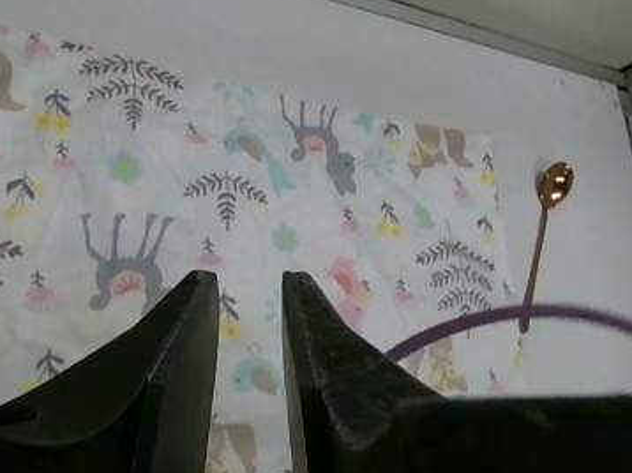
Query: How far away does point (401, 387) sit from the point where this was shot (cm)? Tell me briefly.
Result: The depth of point (401, 387) is 8.5 centimetres.
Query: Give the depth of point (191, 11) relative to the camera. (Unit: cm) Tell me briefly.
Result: The camera sees point (191, 11) at a depth of 60.0 centimetres.
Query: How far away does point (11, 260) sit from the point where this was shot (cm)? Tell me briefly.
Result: The estimated depth of point (11, 260) from the camera is 46.0 centimetres.
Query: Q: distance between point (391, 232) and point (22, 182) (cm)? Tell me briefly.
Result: Taking depth into account, point (391, 232) and point (22, 182) are 32.9 centimetres apart.
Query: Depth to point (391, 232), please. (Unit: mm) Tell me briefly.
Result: In camera coordinates, point (391, 232) has a depth of 650 millimetres.
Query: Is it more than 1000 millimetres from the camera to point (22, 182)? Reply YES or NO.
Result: NO
